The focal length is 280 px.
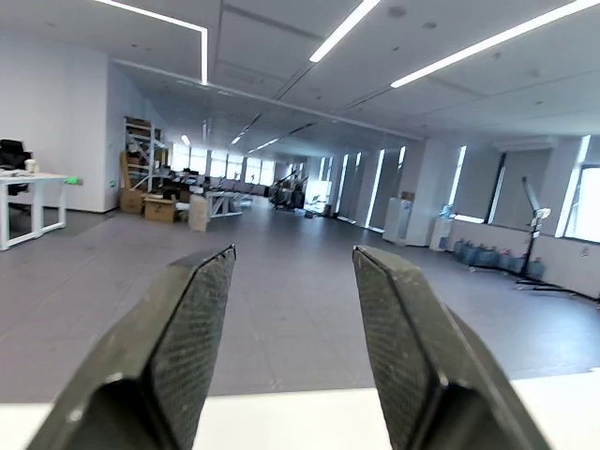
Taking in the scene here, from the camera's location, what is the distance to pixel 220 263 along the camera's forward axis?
8.5cm

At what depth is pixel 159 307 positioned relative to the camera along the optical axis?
0.06 metres

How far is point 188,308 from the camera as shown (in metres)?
0.07

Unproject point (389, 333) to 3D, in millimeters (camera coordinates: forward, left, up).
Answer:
(68, -21, -22)

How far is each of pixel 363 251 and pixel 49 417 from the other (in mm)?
76

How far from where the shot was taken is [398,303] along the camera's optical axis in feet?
0.21

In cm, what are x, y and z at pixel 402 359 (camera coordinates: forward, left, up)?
(6.1, -2.2, -2.6)

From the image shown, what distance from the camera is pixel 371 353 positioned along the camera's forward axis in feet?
0.27

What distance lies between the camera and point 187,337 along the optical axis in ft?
0.21

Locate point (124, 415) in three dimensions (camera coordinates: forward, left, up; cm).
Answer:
(5.1, 3.1, -3.1)

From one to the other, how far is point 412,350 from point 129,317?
59mm

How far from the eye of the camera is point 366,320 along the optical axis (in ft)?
0.28

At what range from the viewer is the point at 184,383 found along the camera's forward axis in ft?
0.21

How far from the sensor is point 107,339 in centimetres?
5.5
